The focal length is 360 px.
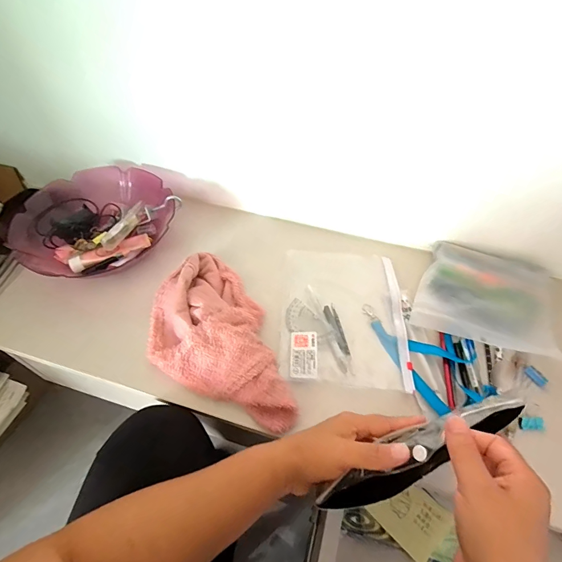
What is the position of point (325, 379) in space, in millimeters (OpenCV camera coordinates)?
(59, 130, 473)

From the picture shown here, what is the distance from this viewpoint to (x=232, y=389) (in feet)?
1.450

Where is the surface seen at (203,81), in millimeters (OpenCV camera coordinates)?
(-290, -748, 1347)

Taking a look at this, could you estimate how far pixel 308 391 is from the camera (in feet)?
1.528

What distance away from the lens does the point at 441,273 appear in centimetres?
54.5

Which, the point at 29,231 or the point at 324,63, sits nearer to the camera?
the point at 29,231

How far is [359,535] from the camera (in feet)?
1.429

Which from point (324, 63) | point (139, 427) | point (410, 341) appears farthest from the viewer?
point (324, 63)

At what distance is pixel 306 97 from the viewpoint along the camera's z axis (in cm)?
146.5

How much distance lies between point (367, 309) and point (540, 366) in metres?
0.239

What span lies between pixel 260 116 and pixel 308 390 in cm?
131.6

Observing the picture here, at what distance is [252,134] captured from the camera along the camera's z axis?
1.545 meters

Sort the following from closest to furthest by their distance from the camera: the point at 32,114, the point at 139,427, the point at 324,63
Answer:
1. the point at 139,427
2. the point at 32,114
3. the point at 324,63

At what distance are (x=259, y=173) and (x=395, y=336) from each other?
4.465 ft

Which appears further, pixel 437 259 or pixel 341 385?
pixel 437 259

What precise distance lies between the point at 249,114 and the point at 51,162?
2.599 feet

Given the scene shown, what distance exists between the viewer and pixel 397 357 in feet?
1.594

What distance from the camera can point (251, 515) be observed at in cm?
33.2

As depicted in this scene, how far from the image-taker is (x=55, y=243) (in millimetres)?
626

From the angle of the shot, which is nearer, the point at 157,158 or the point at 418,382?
the point at 418,382

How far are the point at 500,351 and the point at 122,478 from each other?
512mm

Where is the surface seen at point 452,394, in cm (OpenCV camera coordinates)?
(22.0, 14.5, 46.0)

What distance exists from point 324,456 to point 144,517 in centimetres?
16.5
